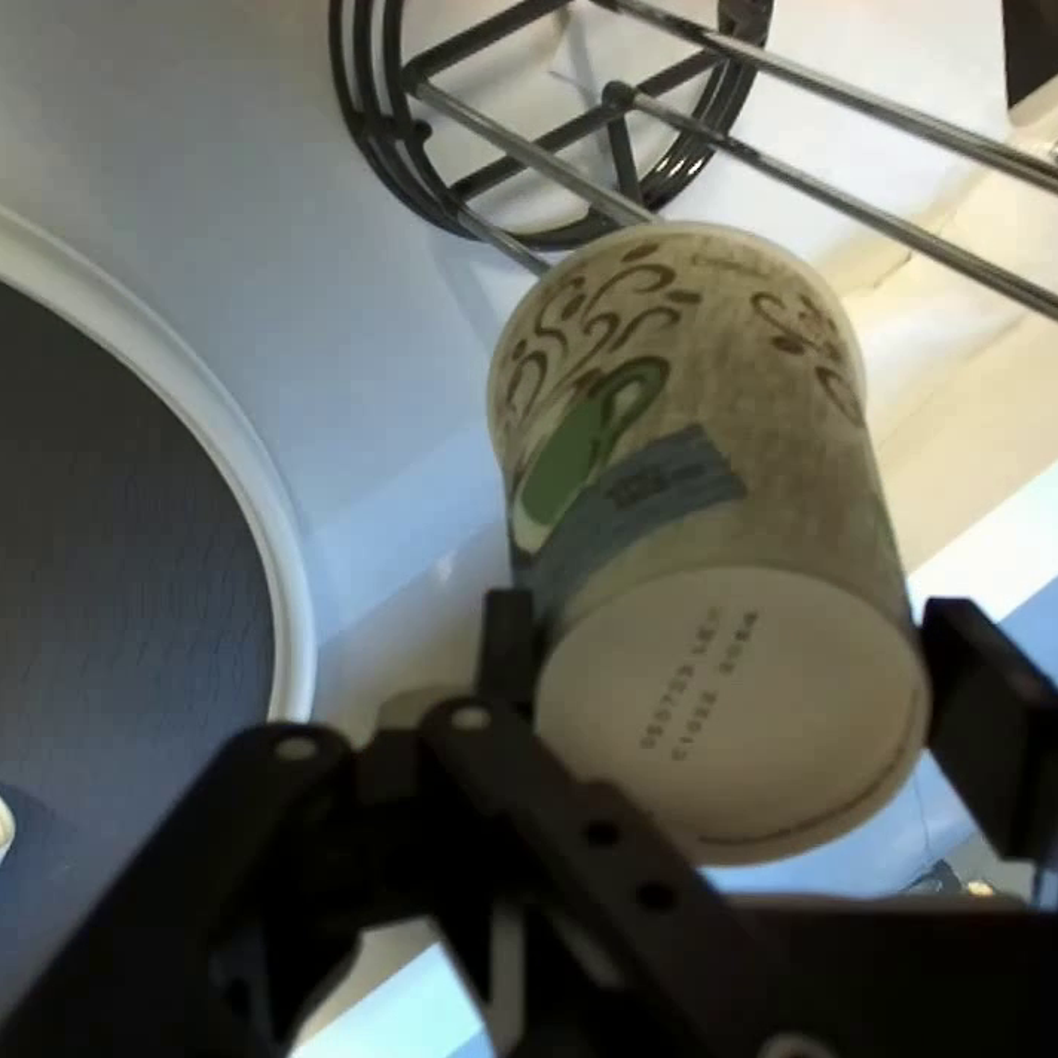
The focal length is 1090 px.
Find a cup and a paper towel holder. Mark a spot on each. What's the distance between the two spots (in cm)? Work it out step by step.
Cup: at (705, 559), depth: about 15.0 cm
Paper towel holder: at (394, 158), depth: about 37.9 cm
Gap in the image plane: about 15.2 cm
Depth gap = 37.9 - 15.0 = 22.9 cm
Distance = sqrt(gap in the image plane^2 + depth gap^2) = sqrt(15.2^2 + 22.9^2) = 27.5 cm
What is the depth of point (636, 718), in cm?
15.9
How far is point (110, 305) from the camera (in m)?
0.350
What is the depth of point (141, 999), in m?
0.082
